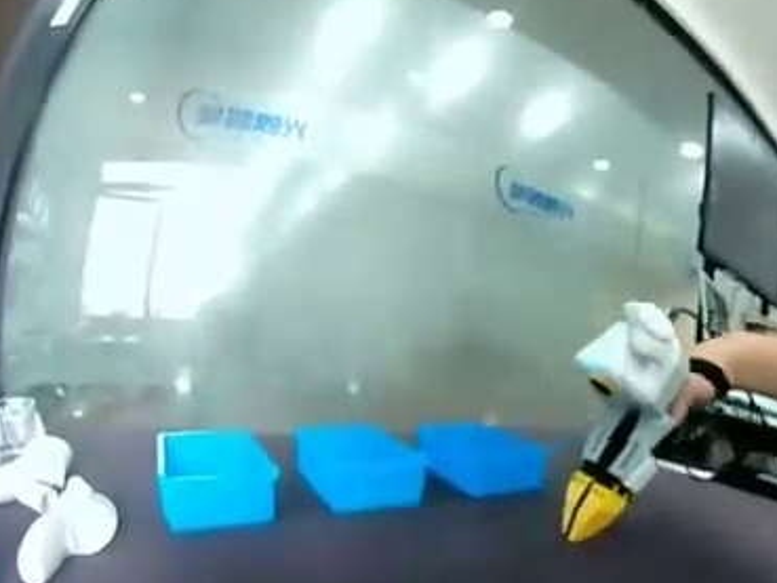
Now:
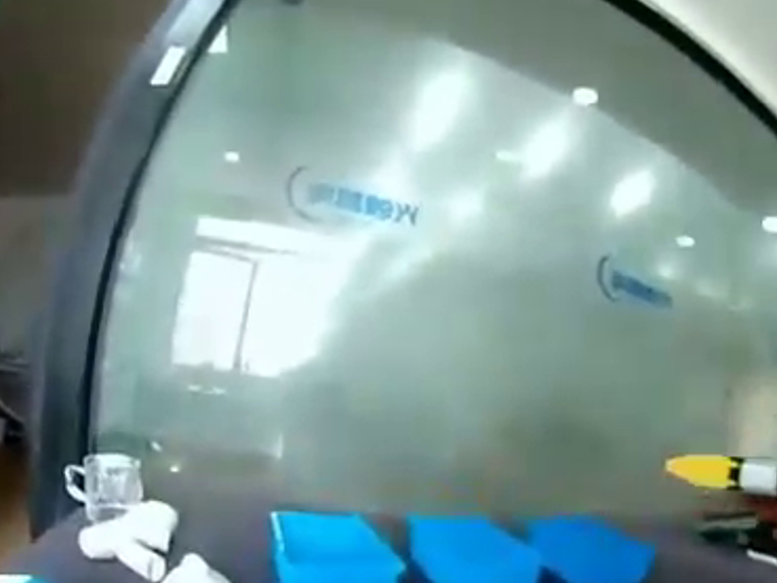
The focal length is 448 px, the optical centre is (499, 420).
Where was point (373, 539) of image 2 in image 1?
[258, 454]
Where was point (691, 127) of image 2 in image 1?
[605, 46]
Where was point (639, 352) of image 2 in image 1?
[537, 261]
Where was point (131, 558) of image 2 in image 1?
[28, 497]
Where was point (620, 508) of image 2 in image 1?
[523, 419]
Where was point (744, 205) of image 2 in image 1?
[655, 120]
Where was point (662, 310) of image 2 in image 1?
[562, 221]
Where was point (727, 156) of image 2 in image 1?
[641, 76]
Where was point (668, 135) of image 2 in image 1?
[578, 52]
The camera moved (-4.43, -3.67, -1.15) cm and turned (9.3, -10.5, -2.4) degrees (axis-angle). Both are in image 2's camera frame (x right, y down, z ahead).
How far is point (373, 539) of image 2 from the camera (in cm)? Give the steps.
In image 1: (258, 454)
Lens distortion: too large to triangulate
Depth by eye ≈ 48.6 cm
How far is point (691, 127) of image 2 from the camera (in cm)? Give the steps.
In image 1: (605, 46)
Lens distortion: too large to triangulate
Depth by eye ≈ 103.8 cm
